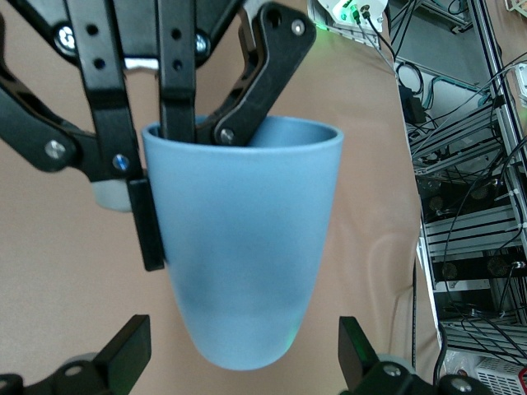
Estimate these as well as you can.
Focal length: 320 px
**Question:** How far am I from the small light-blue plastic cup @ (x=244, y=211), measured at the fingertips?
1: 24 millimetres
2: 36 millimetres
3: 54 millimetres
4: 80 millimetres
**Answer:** 4

